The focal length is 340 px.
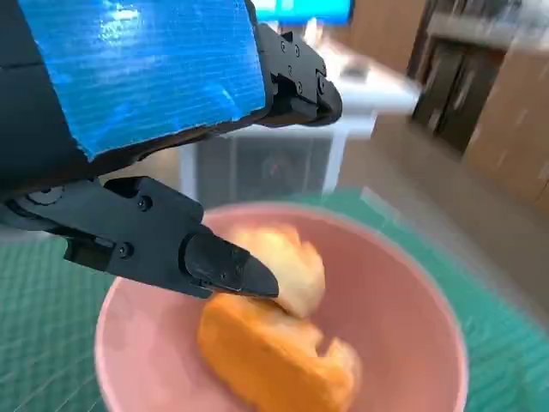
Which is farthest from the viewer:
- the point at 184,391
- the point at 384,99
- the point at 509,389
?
the point at 384,99

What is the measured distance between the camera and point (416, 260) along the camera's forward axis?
390 mm

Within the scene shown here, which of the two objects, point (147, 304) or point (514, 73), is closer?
point (147, 304)

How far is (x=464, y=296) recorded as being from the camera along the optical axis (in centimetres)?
34.7

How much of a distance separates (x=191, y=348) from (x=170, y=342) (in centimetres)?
1.6

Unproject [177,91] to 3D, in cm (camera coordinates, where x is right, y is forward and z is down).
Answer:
(-1.8, 6.1, -2.1)

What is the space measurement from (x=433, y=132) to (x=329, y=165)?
144.9 centimetres

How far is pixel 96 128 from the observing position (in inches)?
2.12

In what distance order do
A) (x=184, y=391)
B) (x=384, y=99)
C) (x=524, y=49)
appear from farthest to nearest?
(x=524, y=49)
(x=384, y=99)
(x=184, y=391)

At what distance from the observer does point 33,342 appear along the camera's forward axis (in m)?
0.26

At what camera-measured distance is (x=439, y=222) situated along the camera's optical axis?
1532 millimetres

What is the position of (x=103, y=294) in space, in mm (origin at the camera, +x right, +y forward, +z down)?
(-154, 302, 78)

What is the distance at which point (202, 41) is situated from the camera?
6.4 cm

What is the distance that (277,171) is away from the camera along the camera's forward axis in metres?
1.15

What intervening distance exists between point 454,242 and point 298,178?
29.82 inches

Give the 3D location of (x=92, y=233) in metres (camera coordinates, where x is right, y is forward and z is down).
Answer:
(-0.039, 0.071, 0.005)

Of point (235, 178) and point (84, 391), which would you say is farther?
point (235, 178)

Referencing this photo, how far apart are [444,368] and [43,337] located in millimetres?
283

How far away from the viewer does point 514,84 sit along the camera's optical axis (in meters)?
1.70

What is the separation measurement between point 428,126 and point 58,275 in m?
2.37

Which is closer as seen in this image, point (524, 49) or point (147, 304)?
point (147, 304)

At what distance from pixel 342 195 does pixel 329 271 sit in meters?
0.26

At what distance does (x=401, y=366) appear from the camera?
199mm
